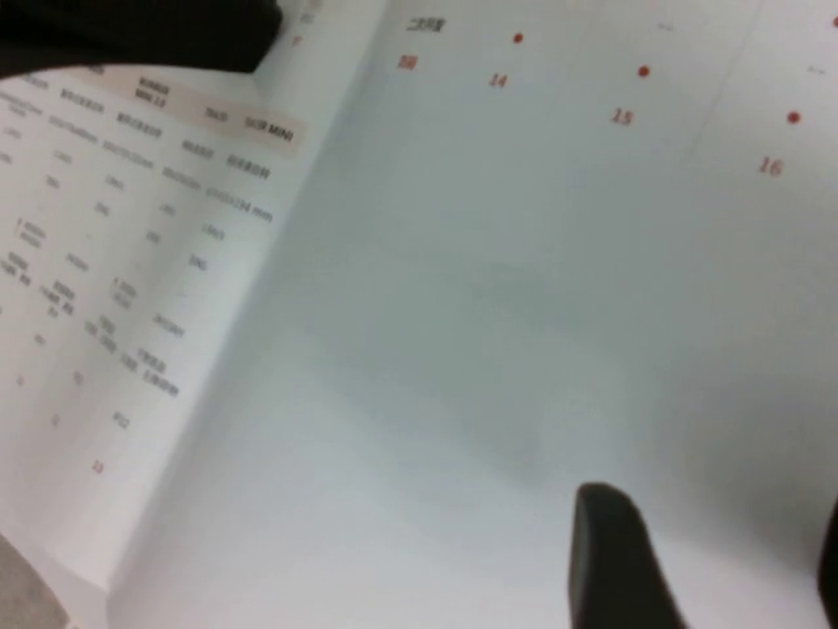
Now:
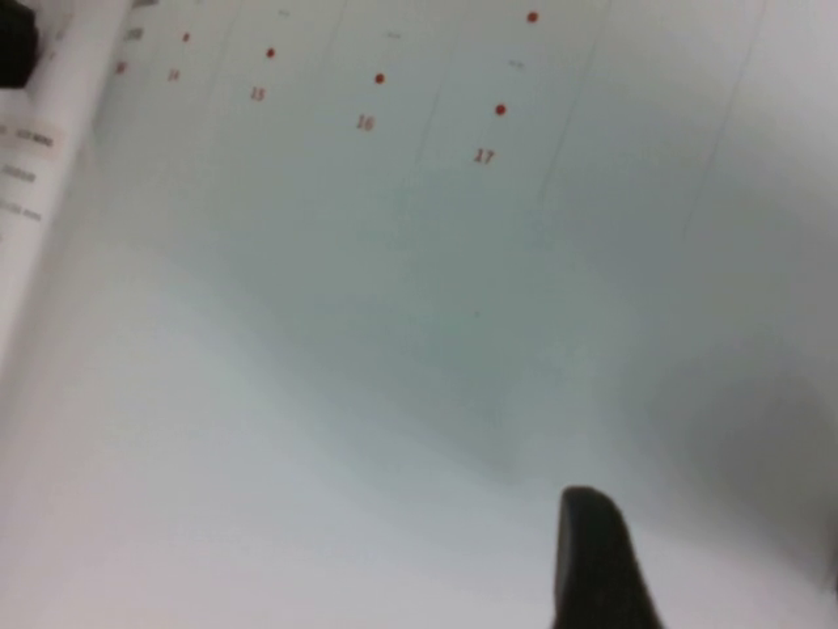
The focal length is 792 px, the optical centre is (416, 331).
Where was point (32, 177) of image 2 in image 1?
[266, 172]
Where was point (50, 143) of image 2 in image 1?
[289, 136]
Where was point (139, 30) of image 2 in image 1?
[408, 16]
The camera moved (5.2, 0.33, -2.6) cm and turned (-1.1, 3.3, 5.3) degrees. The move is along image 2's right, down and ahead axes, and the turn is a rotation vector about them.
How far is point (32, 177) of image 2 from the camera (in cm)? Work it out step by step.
In image 1: (266, 172)
Lens distortion: small
Corrected for the turn = (266, 172) rotated by (1.1, -3.3, -5.3) degrees = (202, 171)
Shift in x = 202 - 32 = 170 px
Pixels from centre = 202 - 416 = -214 px
Depth = (focal length * move right - pixels from centre * move ahead) / shift = (792 * 5.2 - (-214) * (-2.6)) / 170 = (4118.4 - 556.4) / 170 = 3562 / 170 = 21.0 cm
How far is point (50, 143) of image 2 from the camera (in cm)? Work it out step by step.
In image 1: (289, 136)
Lens distortion: small
Corrected for the turn = (289, 136) rotated by (1.1, -3.3, -5.3) degrees = (222, 132)
Shift in x = 222 - 50 = 172 px
Pixels from centre = 222 - 416 = -194 px
Depth = (focal length * move right - pixels from centre * move ahead) / shift = (792 * 5.2 - (-194) * (-2.6)) / 172 = (4118.4 - 504.4) / 172 = 3614 / 172 = 21.0 cm
